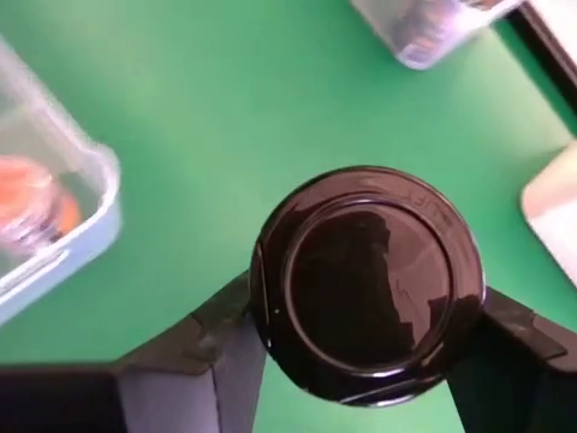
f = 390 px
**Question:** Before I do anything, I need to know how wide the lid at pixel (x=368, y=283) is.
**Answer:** 1.9 inches

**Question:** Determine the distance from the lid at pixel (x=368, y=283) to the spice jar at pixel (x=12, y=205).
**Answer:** 7.3 inches

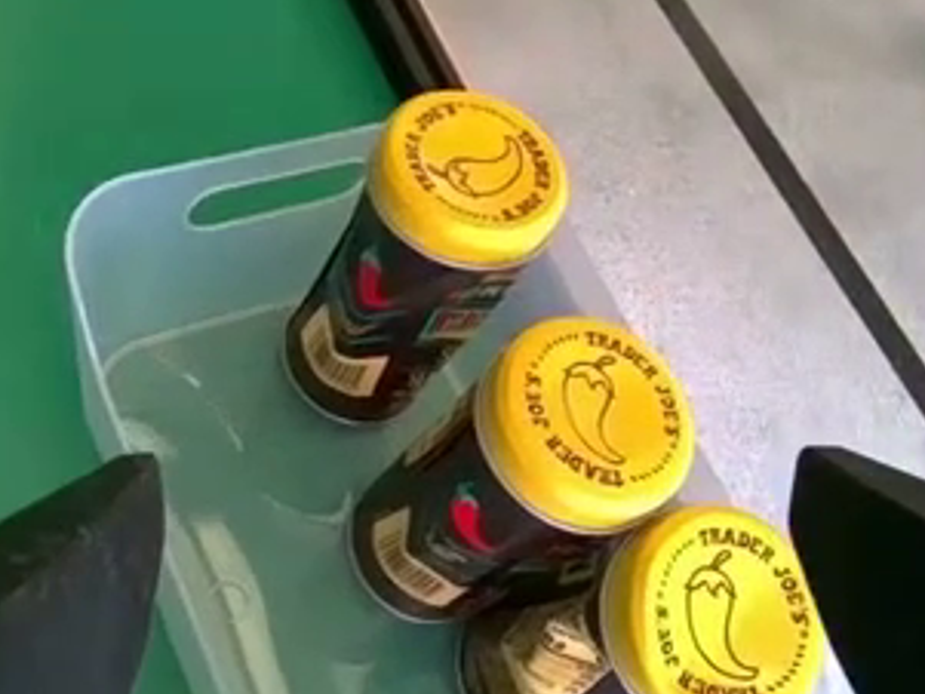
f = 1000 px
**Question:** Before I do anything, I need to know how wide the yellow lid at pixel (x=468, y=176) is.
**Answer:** 1.9 inches

